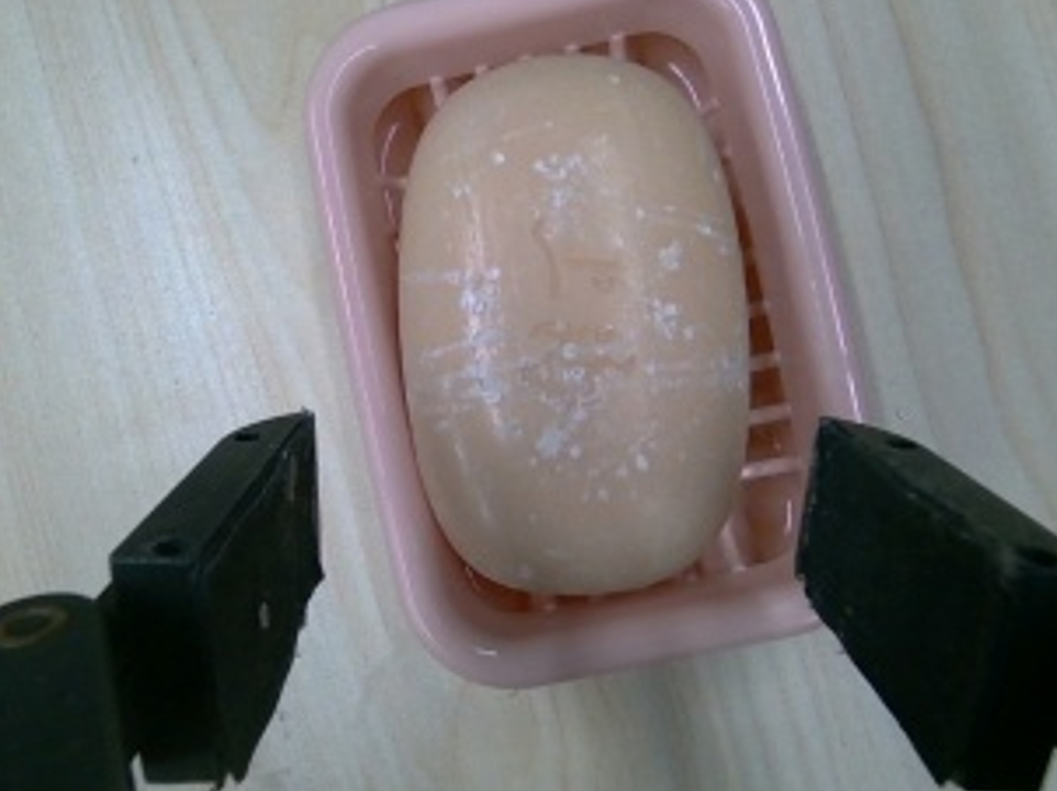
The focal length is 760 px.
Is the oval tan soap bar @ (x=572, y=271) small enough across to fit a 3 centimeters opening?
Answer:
no
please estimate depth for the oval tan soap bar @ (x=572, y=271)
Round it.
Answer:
The camera is 12 centimeters from the oval tan soap bar @ (x=572, y=271).
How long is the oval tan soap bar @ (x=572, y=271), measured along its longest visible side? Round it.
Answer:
Maybe 9 centimeters.
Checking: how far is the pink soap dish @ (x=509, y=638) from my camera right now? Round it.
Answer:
Its depth is about 13 centimeters.
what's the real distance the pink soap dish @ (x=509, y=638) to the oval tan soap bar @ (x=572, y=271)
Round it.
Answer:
About 6 centimeters, straight-line.
